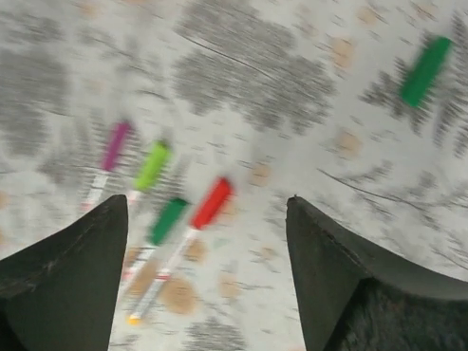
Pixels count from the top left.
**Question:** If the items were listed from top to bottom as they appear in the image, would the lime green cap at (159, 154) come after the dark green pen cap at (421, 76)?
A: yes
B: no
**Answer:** A

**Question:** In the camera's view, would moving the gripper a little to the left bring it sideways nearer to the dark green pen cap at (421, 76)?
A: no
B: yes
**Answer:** A

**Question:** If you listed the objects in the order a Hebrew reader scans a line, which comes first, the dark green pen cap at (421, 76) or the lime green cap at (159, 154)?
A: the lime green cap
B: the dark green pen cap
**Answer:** B

